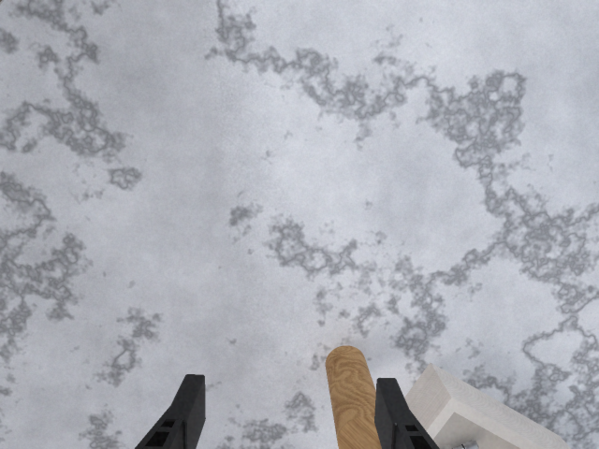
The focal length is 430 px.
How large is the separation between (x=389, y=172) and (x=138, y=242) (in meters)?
0.162

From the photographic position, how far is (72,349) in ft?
0.943

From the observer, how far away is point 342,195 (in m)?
0.270

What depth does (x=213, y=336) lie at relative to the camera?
11.34 inches

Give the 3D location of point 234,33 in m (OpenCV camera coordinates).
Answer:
(-0.037, -0.109, 0.247)

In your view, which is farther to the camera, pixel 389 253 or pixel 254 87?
pixel 389 253

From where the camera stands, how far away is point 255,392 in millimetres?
298

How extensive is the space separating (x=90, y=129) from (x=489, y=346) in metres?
0.292

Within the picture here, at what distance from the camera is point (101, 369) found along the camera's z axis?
0.955 ft

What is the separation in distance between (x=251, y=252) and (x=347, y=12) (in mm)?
153

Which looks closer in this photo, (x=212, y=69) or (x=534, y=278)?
(x=212, y=69)

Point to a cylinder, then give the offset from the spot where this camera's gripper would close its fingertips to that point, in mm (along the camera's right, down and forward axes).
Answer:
(352,398), offset (32, 24, 61)

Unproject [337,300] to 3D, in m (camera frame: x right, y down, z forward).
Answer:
(0.025, 0.050, 0.285)

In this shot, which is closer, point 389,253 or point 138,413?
point 389,253

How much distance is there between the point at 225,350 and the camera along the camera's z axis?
29.0 centimetres

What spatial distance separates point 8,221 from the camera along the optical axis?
0.267m

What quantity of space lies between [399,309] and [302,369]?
7.7 centimetres

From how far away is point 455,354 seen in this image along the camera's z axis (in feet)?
0.970
